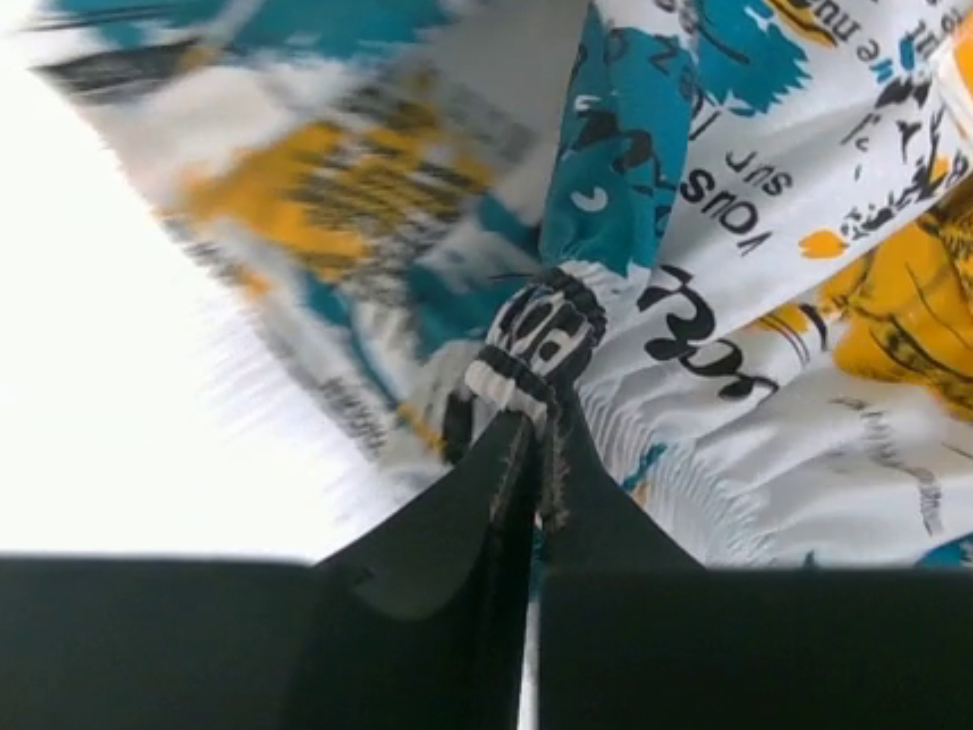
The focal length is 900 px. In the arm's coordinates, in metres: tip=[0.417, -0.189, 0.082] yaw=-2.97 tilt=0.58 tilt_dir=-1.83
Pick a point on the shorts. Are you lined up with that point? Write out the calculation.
Shorts: at (874, 159)
Going straight down, the gripper lands at: (478, 292)
Error right in the image ~ 0.083 m
Error up in the image ~ 0.030 m
Image right, in the arm's axes = (cos(yaw), sin(yaw)) = (cos(-2.97), sin(-2.97)) = (-0.985, -0.171)
Image up, in the arm's axes = (-sin(yaw), cos(yaw)) = (0.171, -0.985)
Move = error right * image right + error up * image up = 0.083 * (-0.985, -0.171) + 0.030 * (0.171, -0.985) = (-0.077, -0.044) m
Target = tip + move = (0.417, -0.189) + (-0.077, -0.044) = (0.340, -0.233) m
Length of the move = sqrt((-0.077)**2 + (-0.044)**2) = 0.089 m
Lined up (within 0.02 m)? 0.089 >= 0.02, so no
